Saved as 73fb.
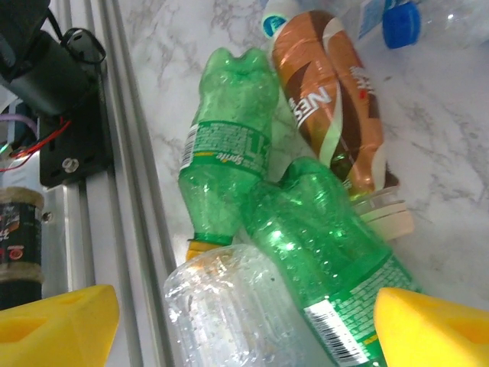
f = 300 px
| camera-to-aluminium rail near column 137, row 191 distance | 25.9 centimeters |
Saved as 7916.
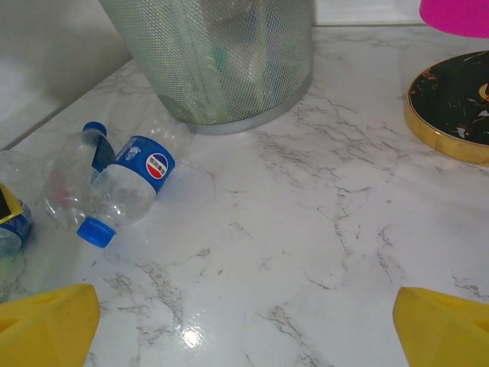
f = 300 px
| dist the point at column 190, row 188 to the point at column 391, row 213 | 19.8 centimeters |
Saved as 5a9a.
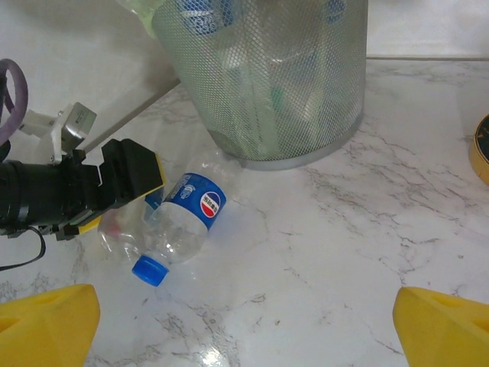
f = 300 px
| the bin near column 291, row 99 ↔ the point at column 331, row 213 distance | 12.0 centimeters |
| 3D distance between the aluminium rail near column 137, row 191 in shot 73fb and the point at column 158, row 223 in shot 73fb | 3.8 centimeters |
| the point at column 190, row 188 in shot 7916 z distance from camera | 32.8 centimeters |
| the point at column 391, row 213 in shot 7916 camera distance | 24.5 centimeters |
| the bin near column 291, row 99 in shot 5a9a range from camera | 30.0 centimeters |
